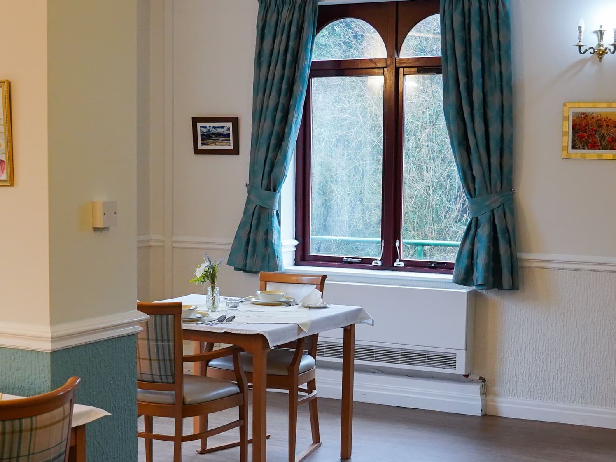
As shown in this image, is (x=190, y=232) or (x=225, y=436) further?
(x=190, y=232)

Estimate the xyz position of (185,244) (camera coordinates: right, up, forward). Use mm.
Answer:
(-904, -105, 7928)

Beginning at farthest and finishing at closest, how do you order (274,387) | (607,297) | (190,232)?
(190,232), (607,297), (274,387)

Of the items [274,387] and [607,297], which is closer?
[274,387]

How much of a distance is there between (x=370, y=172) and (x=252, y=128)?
87cm

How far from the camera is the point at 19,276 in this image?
12.0 feet

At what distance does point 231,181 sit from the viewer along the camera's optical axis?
7.73 meters

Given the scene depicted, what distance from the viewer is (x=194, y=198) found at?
25.9 feet

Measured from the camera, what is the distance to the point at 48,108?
355 cm

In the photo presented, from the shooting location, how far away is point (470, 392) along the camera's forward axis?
700 centimetres

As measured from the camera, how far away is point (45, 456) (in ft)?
9.74

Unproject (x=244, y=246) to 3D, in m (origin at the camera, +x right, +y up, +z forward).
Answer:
(-0.44, -0.11, 7.49)

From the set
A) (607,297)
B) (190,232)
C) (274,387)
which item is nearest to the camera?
(274,387)

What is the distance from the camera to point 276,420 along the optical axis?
6813mm

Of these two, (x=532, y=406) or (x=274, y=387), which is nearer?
(x=274, y=387)

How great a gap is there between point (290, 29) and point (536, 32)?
163 centimetres

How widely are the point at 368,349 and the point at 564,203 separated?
1599 millimetres

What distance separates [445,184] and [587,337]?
1.36m

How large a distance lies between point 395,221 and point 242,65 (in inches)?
60.3

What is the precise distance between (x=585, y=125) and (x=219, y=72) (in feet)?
8.47

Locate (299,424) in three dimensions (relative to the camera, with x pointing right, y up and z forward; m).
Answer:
(-0.05, -1.21, 6.70)

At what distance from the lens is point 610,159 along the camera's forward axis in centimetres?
662

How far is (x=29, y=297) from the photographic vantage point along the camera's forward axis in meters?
3.62
